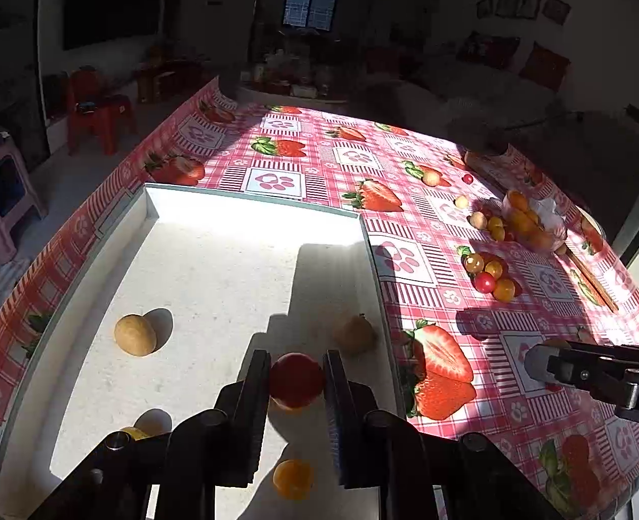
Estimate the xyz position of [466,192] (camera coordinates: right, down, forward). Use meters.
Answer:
(0.255, -0.119, 0.491)

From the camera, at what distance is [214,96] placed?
55.3cm

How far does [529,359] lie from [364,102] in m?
2.800

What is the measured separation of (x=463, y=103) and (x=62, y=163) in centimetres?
235.5

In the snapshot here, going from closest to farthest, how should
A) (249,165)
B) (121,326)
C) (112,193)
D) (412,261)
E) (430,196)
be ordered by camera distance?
(121,326), (112,193), (412,261), (249,165), (430,196)

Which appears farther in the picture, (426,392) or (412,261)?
(412,261)

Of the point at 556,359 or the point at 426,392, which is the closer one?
the point at 556,359

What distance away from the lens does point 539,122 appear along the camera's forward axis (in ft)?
4.350

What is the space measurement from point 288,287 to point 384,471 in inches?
7.36

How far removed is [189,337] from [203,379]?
0.107 feet

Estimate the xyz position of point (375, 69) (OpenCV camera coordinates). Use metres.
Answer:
(0.678, -2.179, 3.073)

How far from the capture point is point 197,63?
2.892 metres

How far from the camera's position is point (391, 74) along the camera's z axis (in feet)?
9.792

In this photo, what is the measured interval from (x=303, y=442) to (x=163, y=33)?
13.848ft

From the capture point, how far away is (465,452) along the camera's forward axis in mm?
60

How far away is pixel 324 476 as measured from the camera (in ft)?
0.453

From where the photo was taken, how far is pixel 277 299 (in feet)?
0.748

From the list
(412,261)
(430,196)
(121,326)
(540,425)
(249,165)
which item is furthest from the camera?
(430,196)

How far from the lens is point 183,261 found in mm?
235

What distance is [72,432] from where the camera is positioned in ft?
0.373

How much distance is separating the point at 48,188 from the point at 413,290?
1.757 metres

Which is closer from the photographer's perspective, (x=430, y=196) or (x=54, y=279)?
(x=54, y=279)

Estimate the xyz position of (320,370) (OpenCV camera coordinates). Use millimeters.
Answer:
(1, 41, 111)
